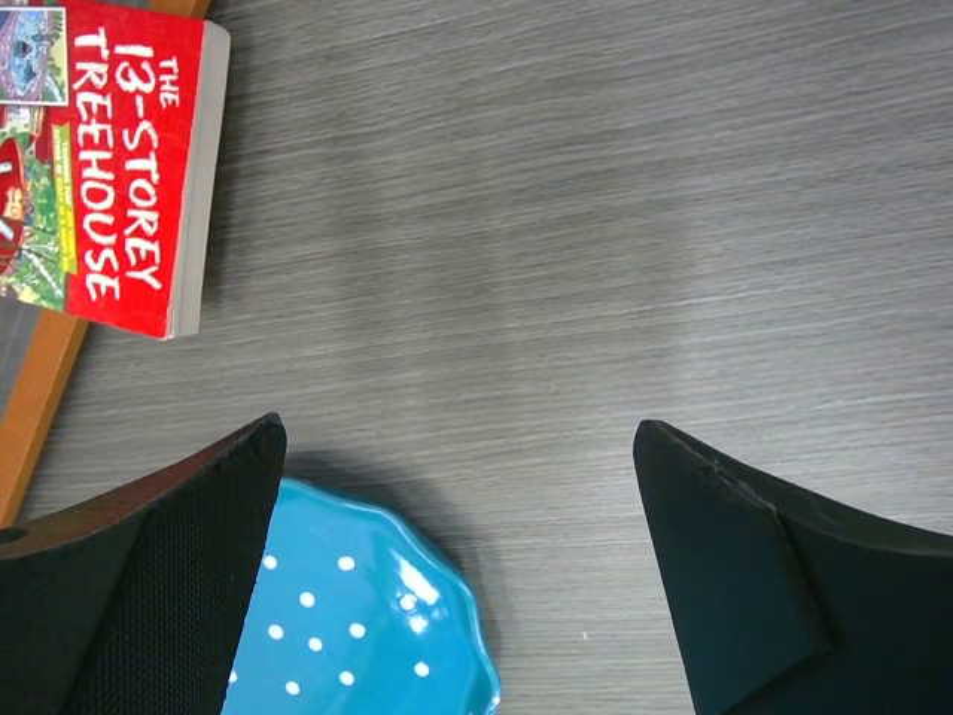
**Question:** Is the statement 'the red book at column 110, row 90 is to the left of the gripper, as the camera sees it' false or true?
a) true
b) false
**Answer:** a

**Question:** Seen from the camera, to align the gripper with the red book at column 110, row 90, should I move the gripper right or left?
a) right
b) left
**Answer:** b

